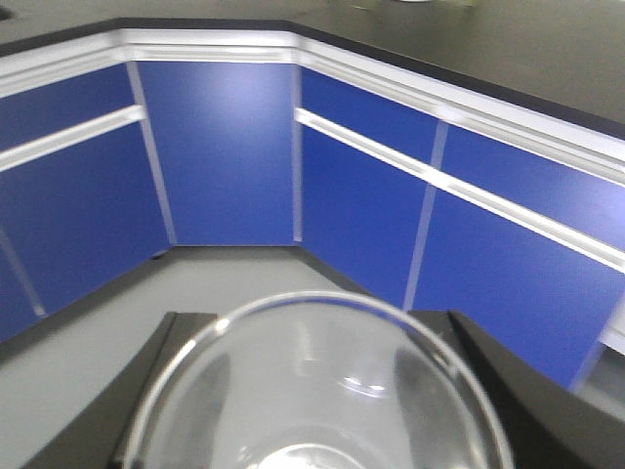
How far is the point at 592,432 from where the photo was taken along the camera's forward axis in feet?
0.23

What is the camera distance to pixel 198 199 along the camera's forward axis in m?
1.34

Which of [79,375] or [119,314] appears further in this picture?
[119,314]

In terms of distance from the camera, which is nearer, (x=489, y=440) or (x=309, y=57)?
(x=489, y=440)

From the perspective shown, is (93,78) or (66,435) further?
(93,78)

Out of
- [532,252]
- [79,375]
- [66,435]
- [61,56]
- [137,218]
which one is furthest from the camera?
[137,218]

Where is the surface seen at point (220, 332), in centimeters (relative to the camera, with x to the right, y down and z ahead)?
(-2.0, 2.4, 10.3)

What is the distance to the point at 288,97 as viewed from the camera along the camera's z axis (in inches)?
46.21

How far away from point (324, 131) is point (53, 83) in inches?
23.02

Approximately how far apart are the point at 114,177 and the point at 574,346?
3.515ft

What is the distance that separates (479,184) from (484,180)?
14 mm

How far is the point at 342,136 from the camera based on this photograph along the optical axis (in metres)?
1.13

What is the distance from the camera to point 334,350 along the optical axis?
0.362ft

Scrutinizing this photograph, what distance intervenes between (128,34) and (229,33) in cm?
21.8

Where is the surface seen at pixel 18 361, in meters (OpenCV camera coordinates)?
(-0.718, 0.350, 1.190)

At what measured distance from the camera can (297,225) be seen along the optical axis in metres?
1.42

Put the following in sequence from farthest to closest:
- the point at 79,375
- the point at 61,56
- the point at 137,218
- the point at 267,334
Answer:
1. the point at 137,218
2. the point at 79,375
3. the point at 61,56
4. the point at 267,334

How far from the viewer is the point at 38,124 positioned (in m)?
1.01

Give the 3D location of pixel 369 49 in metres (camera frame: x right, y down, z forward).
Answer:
(0.112, -0.333, 0.965)

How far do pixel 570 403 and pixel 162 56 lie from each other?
3.775 ft

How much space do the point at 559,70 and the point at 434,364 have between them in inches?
36.16

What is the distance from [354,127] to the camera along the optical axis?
1.09m

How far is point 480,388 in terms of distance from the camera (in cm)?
9.0
